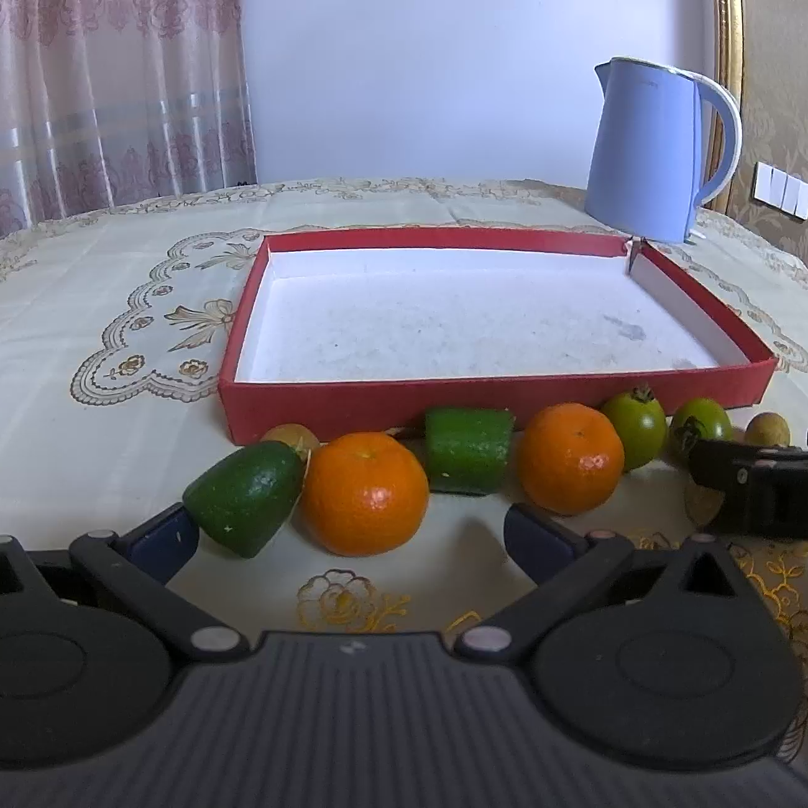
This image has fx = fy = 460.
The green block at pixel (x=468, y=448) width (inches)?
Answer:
1.3in, roughly.
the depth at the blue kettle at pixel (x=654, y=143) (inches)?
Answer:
It's roughly 15.8in from the lens.
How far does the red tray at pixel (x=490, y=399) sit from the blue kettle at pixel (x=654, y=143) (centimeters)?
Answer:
~47.6cm
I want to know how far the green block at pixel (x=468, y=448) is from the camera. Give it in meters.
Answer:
It's 0.163m away.
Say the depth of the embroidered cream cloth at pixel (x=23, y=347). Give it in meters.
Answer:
Around 0.279m.
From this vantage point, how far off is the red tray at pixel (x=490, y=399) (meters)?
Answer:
Roughly 0.183m.
